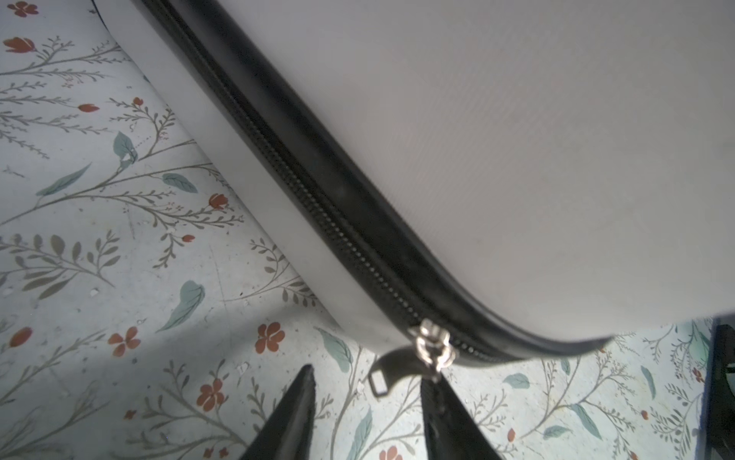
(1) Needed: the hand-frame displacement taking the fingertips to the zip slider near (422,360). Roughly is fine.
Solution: right 17 mm, then up 20 mm, then back 9 mm
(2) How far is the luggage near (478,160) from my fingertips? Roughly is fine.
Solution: around 81 mm
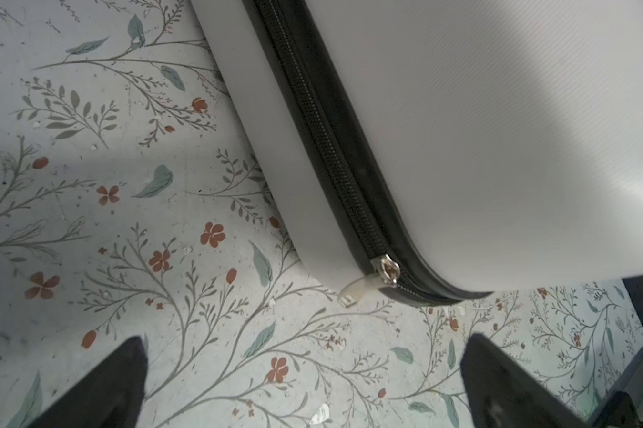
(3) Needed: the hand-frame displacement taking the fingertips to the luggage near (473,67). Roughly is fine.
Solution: right 56 mm, then up 69 mm, then forward 44 mm
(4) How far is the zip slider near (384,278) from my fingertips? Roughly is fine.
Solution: around 71 mm
